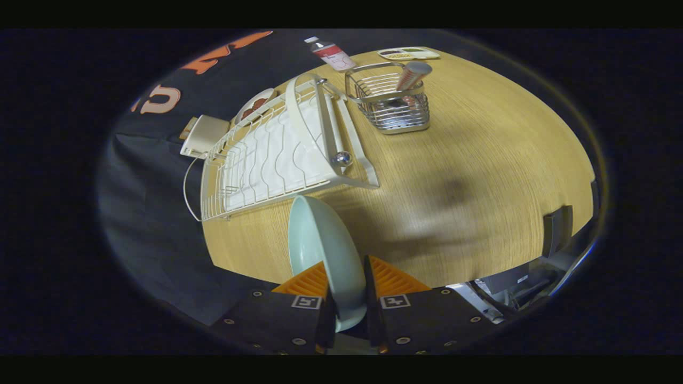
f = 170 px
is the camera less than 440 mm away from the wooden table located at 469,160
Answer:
Yes
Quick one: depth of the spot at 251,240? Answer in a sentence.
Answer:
The estimated depth of the spot at 251,240 from the camera is 360 mm.
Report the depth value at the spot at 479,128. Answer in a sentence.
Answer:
Along the camera's viewing axis, the spot at 479,128 is 171 mm out.
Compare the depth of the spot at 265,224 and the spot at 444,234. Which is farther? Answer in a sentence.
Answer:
From the camera's viewpoint, the farther of the spot at 265,224 and the spot at 444,234 is the spot at 265,224.
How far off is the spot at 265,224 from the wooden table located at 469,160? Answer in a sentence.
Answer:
From the wooden table located at 469,160 to the spot at 265,224 it is 379 mm.
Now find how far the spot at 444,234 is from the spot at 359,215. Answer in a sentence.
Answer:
The vector from the spot at 359,215 to the spot at 444,234 has a length of 118 mm.
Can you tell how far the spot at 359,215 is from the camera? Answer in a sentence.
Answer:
Relative to the camera, the spot at 359,215 sits at a depth of 243 mm.
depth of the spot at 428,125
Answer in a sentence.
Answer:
As far as I can tell, the spot at 428,125 is 203 mm from the camera.
